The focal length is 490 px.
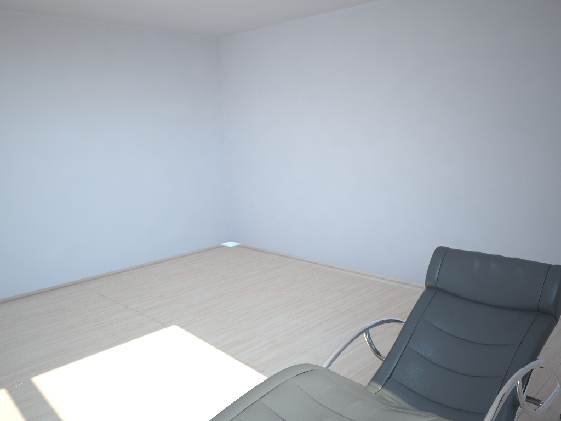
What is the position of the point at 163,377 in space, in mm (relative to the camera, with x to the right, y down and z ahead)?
(-825, 1181, 3429)

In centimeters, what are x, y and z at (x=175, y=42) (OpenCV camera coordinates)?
(-135, -215, 622)

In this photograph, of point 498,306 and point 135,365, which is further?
point 135,365

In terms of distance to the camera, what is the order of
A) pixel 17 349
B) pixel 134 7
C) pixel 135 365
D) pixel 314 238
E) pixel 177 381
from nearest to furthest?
pixel 177 381 → pixel 135 365 → pixel 17 349 → pixel 134 7 → pixel 314 238

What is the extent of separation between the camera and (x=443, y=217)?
15.8 ft

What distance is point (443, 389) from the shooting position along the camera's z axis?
7.93 feet

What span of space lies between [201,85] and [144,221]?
198 centimetres

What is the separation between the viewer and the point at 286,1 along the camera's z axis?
16.0 ft

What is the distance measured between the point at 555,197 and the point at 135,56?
15.6 feet

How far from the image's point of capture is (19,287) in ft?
17.0

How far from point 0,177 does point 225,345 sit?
2.97 metres

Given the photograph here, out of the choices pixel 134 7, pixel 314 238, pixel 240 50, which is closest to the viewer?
pixel 134 7

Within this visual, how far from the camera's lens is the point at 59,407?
10.2 feet

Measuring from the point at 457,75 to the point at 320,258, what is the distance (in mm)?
2644

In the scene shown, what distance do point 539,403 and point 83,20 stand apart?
5.49 m

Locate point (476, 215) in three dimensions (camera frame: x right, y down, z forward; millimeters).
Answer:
(1846, 44, 4567)

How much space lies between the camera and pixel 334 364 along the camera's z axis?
11.6 ft

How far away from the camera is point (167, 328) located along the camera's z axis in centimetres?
428

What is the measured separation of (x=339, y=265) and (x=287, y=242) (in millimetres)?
867

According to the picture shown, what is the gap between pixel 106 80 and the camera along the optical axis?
18.4 ft

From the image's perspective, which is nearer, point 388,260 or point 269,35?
point 388,260

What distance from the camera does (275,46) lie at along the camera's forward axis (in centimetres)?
602

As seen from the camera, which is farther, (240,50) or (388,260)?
(240,50)
